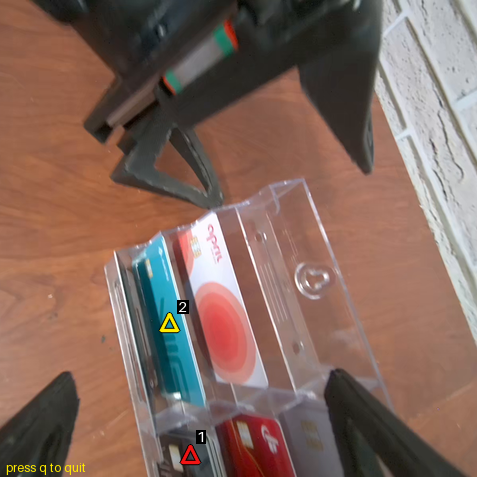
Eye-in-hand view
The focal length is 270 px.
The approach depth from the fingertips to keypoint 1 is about 1.4 cm.
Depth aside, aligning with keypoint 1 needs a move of 0.4 cm left and 7.1 cm down.
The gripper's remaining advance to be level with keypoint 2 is 5.8 cm.
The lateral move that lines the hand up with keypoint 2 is 1.7 cm left.
